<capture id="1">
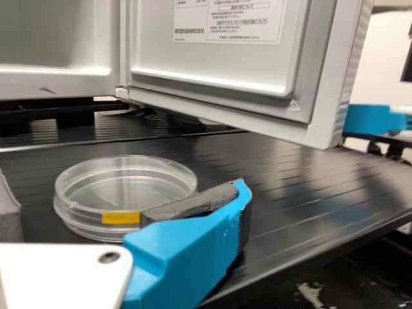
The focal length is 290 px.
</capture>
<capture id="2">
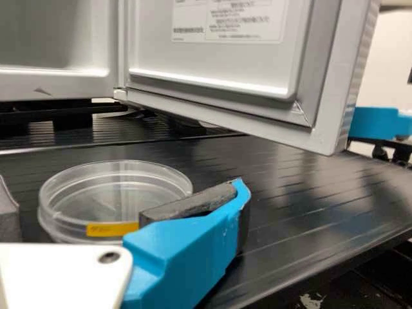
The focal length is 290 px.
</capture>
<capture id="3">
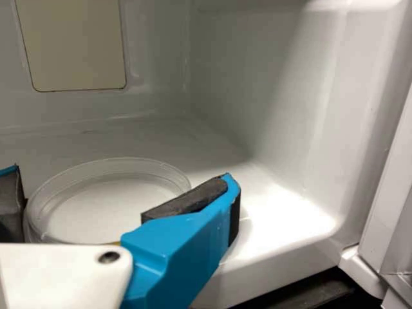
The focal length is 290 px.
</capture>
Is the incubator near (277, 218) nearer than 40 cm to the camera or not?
yes
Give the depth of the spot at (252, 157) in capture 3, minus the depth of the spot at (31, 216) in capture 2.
11.4 cm
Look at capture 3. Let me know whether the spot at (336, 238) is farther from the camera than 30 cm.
no
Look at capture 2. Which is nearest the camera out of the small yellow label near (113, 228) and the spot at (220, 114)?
the small yellow label near (113, 228)
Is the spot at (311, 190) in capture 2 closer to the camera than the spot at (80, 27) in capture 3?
yes
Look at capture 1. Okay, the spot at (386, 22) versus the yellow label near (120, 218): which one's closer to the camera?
the yellow label near (120, 218)
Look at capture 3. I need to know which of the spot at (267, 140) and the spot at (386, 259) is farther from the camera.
the spot at (267, 140)
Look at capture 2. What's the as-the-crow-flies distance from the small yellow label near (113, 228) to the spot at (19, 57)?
57.9 cm
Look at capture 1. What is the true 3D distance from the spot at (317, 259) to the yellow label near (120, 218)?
11.9 cm
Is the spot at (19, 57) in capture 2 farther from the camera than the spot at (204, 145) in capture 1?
yes
